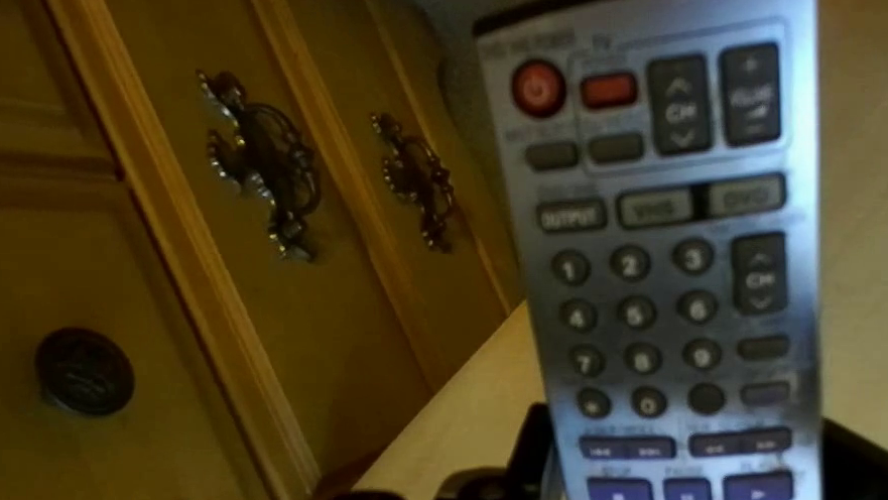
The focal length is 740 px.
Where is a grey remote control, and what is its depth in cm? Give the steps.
Position in the image: (663, 311)
Opposite edges: (527, 296), (819, 291)
Size in the image = √((819 - 527)² + (296 - 291)²) = 292 px
Physical size ≈ 5.1 cm
Distance = focal length · physical size / size in the image = 740 · 5.1 / 292 = 12.9 cm
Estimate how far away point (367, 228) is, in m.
0.455
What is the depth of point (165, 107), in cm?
34.9
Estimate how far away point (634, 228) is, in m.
0.127
